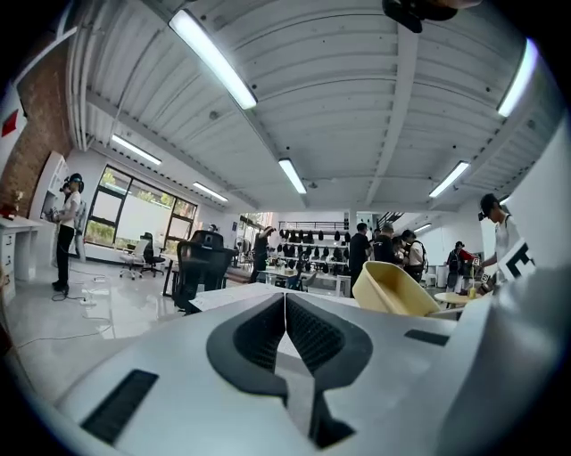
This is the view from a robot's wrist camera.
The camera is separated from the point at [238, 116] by 5.4 ft.
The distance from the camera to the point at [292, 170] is 7.8 ft.
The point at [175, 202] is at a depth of 13.5 ft.
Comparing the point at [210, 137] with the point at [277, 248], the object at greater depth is the point at [277, 248].
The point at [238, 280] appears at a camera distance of 13.5 ft.
